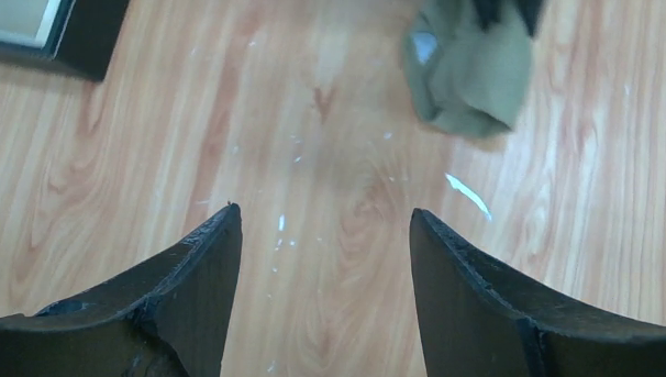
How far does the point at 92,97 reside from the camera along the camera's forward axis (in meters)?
0.317

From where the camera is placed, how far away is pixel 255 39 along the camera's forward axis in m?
0.299

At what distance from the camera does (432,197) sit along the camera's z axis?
262mm

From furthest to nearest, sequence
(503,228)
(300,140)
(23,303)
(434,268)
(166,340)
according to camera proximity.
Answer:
(23,303) > (300,140) > (503,228) > (434,268) > (166,340)

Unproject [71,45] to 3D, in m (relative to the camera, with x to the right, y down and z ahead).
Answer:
(-0.160, -0.088, 0.284)

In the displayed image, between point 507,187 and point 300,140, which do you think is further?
point 300,140

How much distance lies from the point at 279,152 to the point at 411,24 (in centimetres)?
10.9

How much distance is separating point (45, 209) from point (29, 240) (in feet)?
0.074

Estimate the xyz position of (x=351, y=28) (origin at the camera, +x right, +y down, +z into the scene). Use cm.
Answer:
(1.1, -9.8, 28.6)

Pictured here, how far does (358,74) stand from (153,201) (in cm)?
15.0

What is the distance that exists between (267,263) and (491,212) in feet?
0.419

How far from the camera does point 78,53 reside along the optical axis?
0.953ft

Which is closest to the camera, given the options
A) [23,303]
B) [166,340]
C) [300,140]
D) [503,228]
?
[166,340]

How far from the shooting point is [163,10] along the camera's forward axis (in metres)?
0.316

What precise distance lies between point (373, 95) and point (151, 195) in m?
0.151

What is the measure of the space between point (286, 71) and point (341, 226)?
102 millimetres

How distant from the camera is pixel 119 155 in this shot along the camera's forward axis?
30.6 cm

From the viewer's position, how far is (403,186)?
26.7 centimetres

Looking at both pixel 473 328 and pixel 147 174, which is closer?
pixel 473 328

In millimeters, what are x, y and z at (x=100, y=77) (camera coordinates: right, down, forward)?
(-157, -75, 314)

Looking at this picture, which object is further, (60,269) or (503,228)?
(60,269)

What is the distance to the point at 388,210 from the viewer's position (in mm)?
267

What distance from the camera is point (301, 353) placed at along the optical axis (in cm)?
26.5
